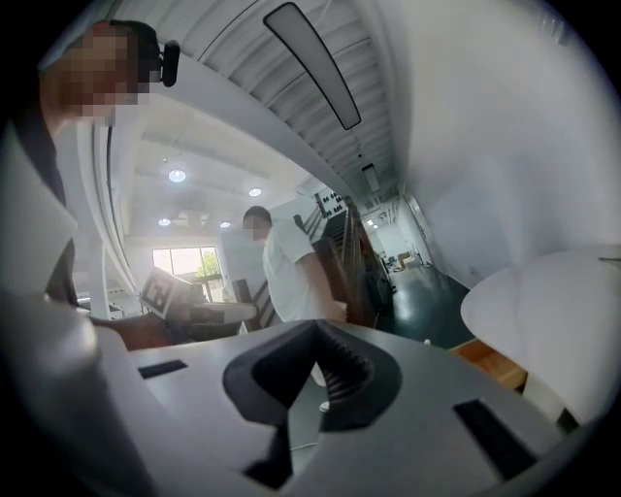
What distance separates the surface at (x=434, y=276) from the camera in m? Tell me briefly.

Estimated at 2.88 metres.

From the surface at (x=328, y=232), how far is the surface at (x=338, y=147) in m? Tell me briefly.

Somewhere around 2.95 metres.

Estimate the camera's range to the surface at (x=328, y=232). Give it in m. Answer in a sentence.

It's roughly 4.68 metres from the lens.

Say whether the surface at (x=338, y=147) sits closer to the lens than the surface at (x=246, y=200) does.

yes

